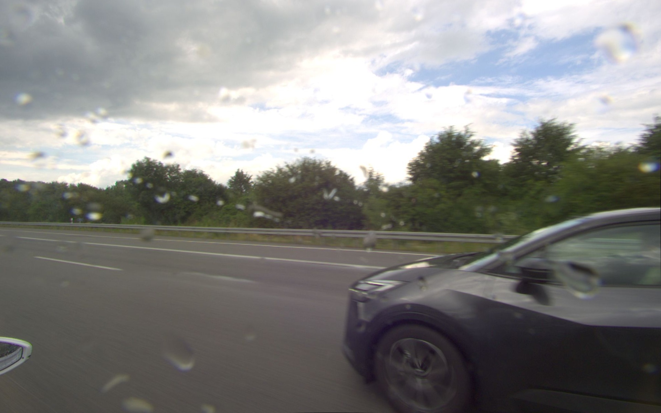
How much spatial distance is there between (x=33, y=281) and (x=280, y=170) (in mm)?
28633

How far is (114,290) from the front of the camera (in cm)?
672

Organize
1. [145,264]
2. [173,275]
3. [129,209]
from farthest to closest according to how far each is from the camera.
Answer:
[129,209]
[145,264]
[173,275]

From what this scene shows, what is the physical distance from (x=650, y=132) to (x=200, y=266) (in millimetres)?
30440

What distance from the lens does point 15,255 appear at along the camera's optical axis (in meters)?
12.7

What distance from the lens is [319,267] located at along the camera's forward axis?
384 inches

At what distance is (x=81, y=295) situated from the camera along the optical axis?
632cm

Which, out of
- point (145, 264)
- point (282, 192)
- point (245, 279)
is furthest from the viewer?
point (282, 192)

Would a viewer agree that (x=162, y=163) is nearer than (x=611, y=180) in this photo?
No

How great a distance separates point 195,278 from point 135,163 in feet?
136

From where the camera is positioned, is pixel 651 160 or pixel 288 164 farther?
pixel 288 164

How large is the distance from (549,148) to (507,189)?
4699 mm

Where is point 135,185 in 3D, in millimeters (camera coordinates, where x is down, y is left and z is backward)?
(-3419, 25307, -43727)

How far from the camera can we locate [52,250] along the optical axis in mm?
14622

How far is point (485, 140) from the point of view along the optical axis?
1176 inches

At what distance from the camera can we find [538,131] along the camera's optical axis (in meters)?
29.9

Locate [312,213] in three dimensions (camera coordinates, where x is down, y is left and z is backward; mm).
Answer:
(41, 1720, -31279)

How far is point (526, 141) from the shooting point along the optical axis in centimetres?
3108

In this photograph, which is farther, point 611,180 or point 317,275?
point 611,180

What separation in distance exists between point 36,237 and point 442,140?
31328mm

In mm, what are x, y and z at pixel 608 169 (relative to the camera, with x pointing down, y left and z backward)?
(-2531, -17047, -20766)

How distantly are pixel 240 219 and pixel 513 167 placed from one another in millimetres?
28272

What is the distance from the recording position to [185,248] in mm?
15168
